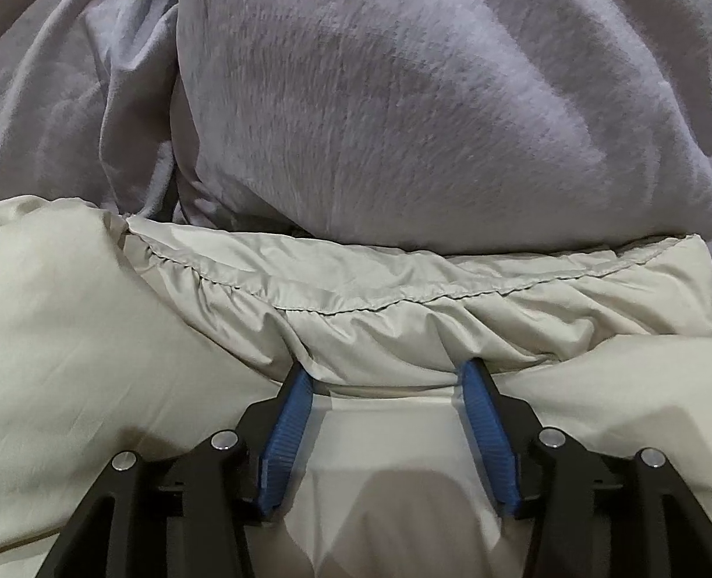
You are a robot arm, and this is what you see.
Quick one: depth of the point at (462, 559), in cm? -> 6.6 centimetres.
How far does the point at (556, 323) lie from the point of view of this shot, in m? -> 0.104 metres.
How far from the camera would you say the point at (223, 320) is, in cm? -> 12.0 centimetres.
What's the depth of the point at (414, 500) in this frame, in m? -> 0.082 metres.
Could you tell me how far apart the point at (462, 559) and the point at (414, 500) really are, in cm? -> 2.1 centimetres.
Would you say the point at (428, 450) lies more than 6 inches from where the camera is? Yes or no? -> No.
